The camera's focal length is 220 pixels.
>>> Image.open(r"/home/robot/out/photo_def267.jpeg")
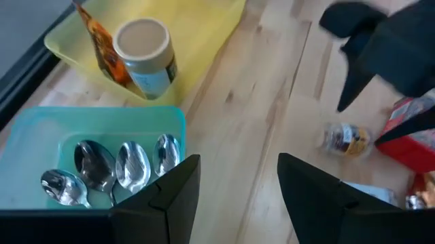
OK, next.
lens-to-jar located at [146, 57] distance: 22 centimetres
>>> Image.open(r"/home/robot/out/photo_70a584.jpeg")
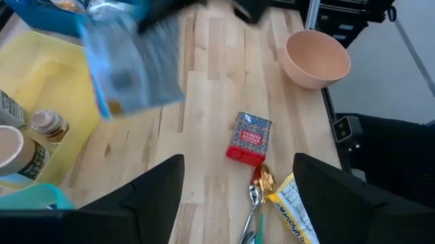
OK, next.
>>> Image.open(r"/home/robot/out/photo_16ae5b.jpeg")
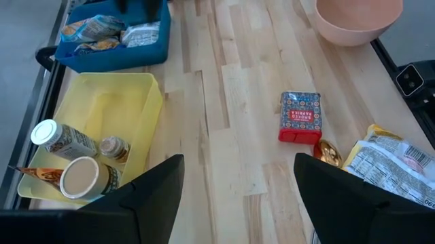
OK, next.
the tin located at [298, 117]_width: 6 centimetres
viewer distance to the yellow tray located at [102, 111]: 49 centimetres
